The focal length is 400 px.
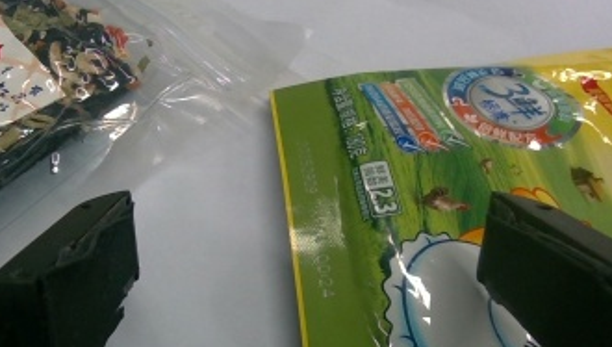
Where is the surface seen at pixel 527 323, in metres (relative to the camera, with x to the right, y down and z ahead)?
(0.041, 0.028, 0.078)

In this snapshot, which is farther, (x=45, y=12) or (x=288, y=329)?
(x=45, y=12)

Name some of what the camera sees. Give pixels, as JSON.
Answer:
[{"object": "green pouch", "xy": [473, 244]}]

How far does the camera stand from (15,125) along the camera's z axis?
0.13 meters

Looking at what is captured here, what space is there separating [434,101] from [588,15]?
0.12 m

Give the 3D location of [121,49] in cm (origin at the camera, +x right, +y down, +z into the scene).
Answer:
(-7.4, -5.0, 15.8)

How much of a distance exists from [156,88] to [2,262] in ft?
0.28

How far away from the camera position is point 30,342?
0.184 ft

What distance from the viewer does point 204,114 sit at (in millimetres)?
157

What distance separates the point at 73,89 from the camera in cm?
14.0

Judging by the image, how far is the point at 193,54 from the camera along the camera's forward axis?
173 millimetres

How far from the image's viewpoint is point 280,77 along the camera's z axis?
0.554ft

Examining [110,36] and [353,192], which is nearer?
[353,192]

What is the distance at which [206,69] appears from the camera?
169 millimetres

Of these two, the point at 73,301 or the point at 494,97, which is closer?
the point at 73,301

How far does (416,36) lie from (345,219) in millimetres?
109

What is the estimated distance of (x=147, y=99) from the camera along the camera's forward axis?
0.16 m

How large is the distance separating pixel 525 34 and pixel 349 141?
11.6cm
